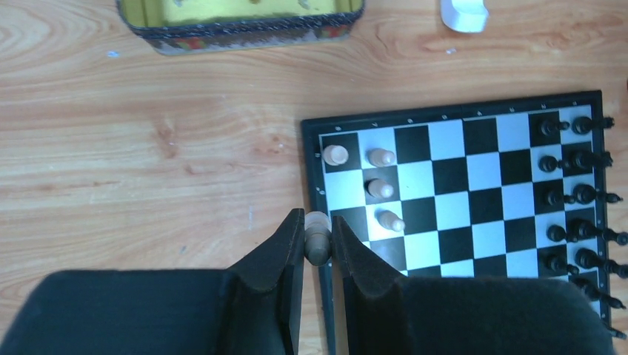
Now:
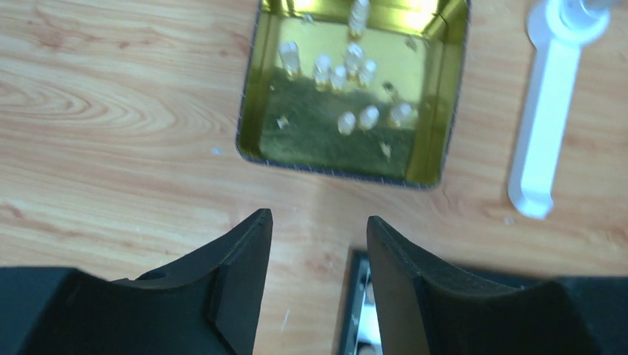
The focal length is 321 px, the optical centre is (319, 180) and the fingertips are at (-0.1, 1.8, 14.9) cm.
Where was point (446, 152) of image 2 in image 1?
out of view
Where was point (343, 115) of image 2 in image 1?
out of view
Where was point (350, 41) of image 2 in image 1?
out of view
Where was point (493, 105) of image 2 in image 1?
out of view
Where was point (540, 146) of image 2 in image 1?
out of view
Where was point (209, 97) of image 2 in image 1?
out of view
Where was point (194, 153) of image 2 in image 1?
[88, 62]
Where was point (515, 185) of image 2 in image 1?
[446, 5]
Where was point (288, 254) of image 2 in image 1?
[231, 146]
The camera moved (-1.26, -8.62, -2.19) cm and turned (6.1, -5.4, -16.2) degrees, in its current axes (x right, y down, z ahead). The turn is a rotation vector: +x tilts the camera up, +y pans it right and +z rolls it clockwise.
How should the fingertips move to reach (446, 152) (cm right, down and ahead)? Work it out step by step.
In image 1: out of view, so can't triangulate
Depth by eye ≈ 25.8 cm
Right of the camera = (x − centre x) × depth ÷ focal length = (446 − 319) × 25.8 ÷ 321 = 10.2 cm
Down from the camera = (y − centre y) × depth ÷ focal length = (152 − 180) × 25.8 ÷ 321 = -2.3 cm
Offset = (right, down, depth) − fingertips = (10.2, -2.3, 25.8) − (-0.1, 1.8, 14.9) = (10.3, -4.1, 10.9) cm
Between the fingers? no
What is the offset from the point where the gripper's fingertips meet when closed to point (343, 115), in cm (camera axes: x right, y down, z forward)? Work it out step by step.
In image 1: out of view, so can't triangulate
Depth by eye ≈ 29.1 cm
Right of the camera = (x − centre x) × depth ÷ focal length = (343 − 319) × 29.1 ÷ 321 = 2.2 cm
Down from the camera = (y − centre y) × depth ÷ focal length = (115 − 180) × 29.1 ÷ 321 = -5.9 cm
Offset = (right, down, depth) − fingertips = (2.2, -5.9, 29.1) − (-0.1, 1.8, 14.9) = (2.3, -7.7, 14.2) cm
Between the fingers? no
